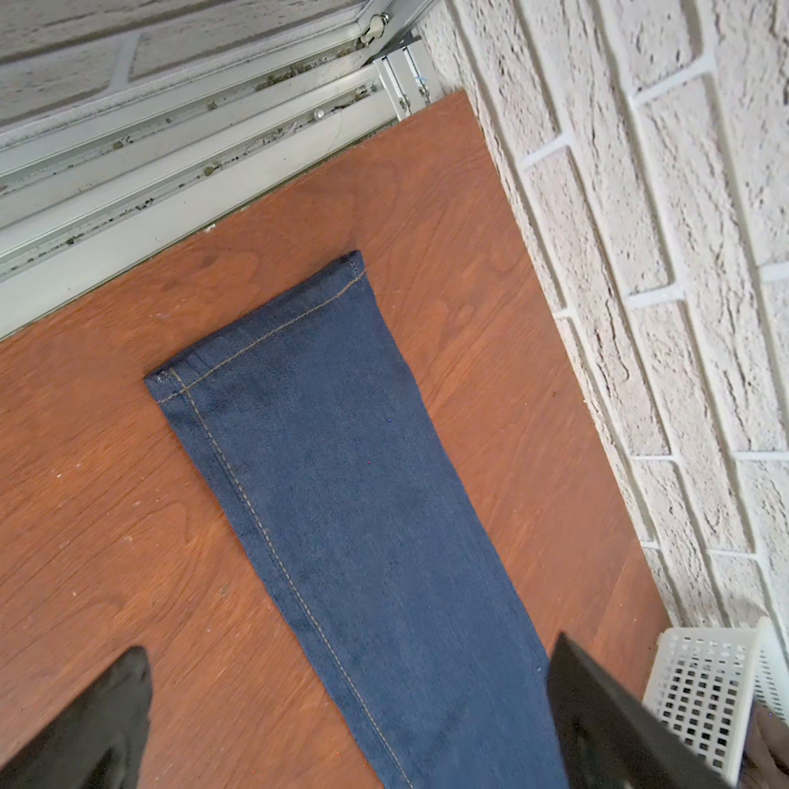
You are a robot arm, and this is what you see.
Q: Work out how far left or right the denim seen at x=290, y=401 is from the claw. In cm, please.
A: Left by 3.4 centimeters.
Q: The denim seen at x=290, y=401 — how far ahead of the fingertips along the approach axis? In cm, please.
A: 18.4 centimeters.
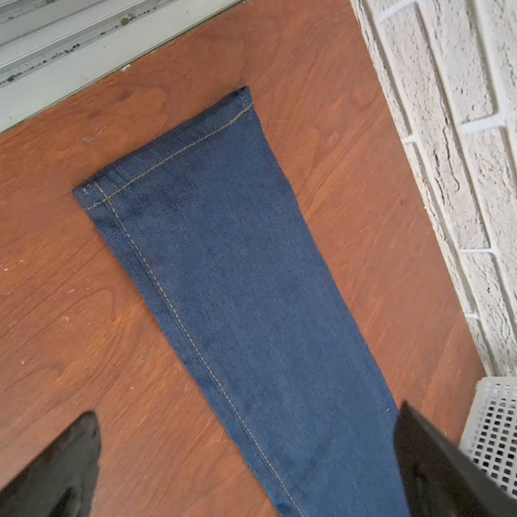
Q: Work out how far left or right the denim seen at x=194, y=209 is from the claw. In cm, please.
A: Left by 3.9 centimeters.
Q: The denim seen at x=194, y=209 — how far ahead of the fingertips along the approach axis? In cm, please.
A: 17.4 centimeters.
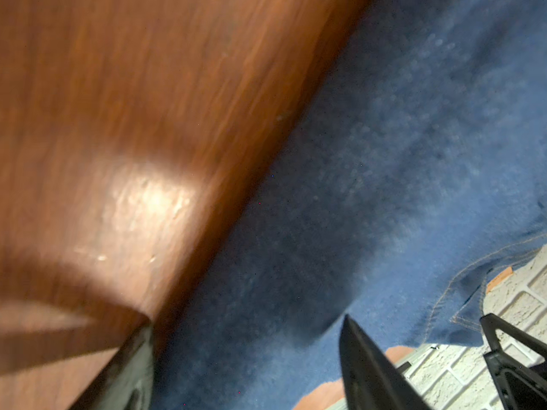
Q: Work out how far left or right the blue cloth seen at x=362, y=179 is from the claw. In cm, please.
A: Right by 3.2 centimeters.
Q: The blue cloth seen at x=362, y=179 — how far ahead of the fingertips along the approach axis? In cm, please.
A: 0.8 centimeters.
